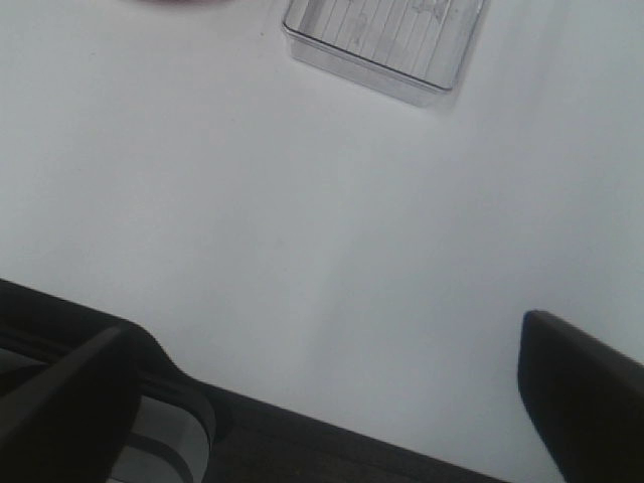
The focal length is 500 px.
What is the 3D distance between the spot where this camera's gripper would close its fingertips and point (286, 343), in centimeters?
26.8

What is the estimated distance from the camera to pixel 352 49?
410mm

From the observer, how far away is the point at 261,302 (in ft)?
1.252

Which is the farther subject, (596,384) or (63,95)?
(63,95)

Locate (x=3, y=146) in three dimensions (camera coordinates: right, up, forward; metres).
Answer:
(-0.234, 0.056, 0.373)

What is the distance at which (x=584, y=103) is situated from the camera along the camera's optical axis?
0.432 metres

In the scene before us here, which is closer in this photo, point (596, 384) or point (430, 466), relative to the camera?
point (596, 384)

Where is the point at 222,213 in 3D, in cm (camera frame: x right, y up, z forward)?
(-7.6, 0.7, 38.6)

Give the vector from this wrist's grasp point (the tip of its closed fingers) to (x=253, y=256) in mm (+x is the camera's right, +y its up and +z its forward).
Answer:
(-53, 6, 265)

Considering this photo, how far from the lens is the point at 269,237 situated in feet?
1.272

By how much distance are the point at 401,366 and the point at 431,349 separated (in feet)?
0.087

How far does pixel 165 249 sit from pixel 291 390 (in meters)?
0.142

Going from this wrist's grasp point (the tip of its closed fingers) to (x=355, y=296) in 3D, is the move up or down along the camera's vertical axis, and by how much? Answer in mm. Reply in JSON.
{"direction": "down", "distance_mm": 26}

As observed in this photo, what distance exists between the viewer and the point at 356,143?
0.404m

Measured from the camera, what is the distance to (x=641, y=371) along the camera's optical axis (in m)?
0.090

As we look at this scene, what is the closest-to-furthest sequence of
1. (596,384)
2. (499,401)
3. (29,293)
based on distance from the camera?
(596,384) < (29,293) < (499,401)

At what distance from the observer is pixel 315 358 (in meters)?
0.382

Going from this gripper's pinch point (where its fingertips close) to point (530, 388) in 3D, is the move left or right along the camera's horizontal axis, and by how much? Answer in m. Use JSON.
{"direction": "right", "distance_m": 0.047}

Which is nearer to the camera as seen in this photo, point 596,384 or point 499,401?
point 596,384

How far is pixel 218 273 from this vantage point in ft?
1.248

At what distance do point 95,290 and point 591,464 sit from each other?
34.9 cm

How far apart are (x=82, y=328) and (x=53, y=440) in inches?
12.22

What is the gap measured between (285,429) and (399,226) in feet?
0.580

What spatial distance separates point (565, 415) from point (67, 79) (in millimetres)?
398

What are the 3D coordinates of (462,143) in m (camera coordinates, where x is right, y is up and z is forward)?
(0.116, 0.065, 0.415)

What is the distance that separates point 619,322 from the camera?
41.3 centimetres

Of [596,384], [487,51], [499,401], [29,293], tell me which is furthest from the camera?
[487,51]
